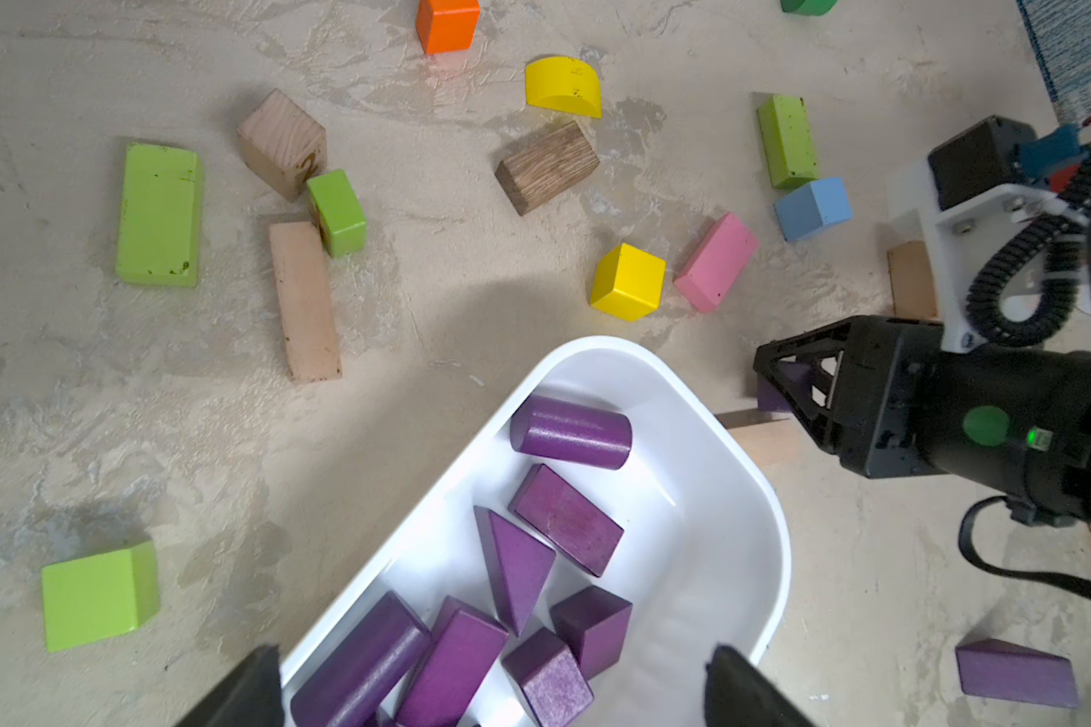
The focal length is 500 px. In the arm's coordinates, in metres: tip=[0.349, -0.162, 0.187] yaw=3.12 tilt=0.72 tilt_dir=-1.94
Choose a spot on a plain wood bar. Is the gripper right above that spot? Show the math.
Plain wood bar: pixel (762, 439)
Spot straight below the gripper: (402, 560)
Offset right in the image ~ 0.215 m
Offset up in the image ~ 0.059 m
Image right, in the arm's axes = (cos(yaw), sin(yaw)) = (cos(3.12), sin(3.12)) = (-1.000, 0.022)
Image up, in the arm's axes = (-sin(yaw), cos(yaw)) = (-0.022, -1.000)
Move = offset right * image right + offset up * image up = 0.215 * (-1.000, 0.022) + 0.059 * (-0.022, -1.000) = (-0.216, -0.054) m
Target = tip + move = (0.349, -0.162) + (-0.216, -0.054) = (0.133, -0.216) m
Distance to move = sqrt((-0.216)**2 + (-0.054)**2) = 0.223 m
Lined up (within 0.02 m)? 0.223 >= 0.02, so no
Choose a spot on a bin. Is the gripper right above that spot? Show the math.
Bin: pixel (765, 507)
Spot straight below the gripper: (402, 560)
Offset right in the image ~ 0.170 m
Offset up in the image ~ 0.023 m
Image right, in the arm's axes = (cos(yaw), sin(yaw)) = (cos(3.12), sin(3.12)) = (-1.000, 0.022)
Image up, in the arm's axes = (-sin(yaw), cos(yaw)) = (-0.022, -1.000)
Move = offset right * image right + offset up * image up = 0.170 * (-1.000, 0.022) + 0.023 * (-0.022, -1.000) = (-0.171, -0.019) m
Target = tip + move = (0.349, -0.162) + (-0.171, -0.019) = (0.178, -0.181) m
Distance to move = sqrt((-0.171)**2 + (-0.019)**2) = 0.172 m
Lined up (within 0.02 m)? 0.172 >= 0.02, so no
